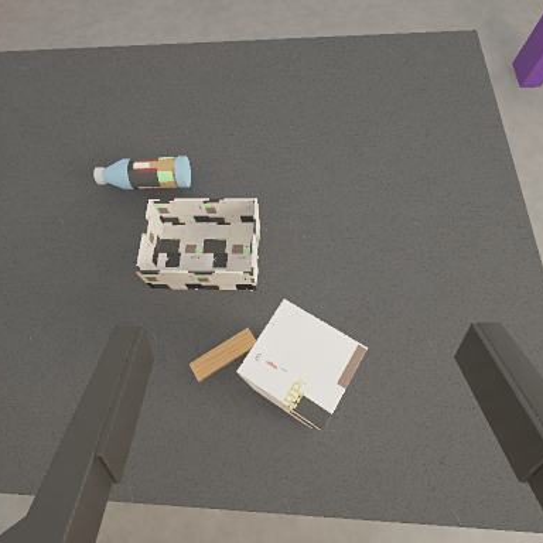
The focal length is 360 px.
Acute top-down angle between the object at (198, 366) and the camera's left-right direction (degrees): 32
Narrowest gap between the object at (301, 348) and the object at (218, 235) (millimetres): 91
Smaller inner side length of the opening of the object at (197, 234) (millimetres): 120
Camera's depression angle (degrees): 67
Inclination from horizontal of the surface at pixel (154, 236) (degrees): 88
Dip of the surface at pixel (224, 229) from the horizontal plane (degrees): 3
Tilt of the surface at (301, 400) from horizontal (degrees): 0
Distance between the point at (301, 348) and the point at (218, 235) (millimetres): 327
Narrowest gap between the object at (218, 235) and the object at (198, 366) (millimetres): 64
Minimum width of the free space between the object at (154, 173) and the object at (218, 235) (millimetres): 59
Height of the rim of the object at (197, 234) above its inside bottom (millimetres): 68
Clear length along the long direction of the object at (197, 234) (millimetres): 168
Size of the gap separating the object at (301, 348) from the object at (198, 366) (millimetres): 30
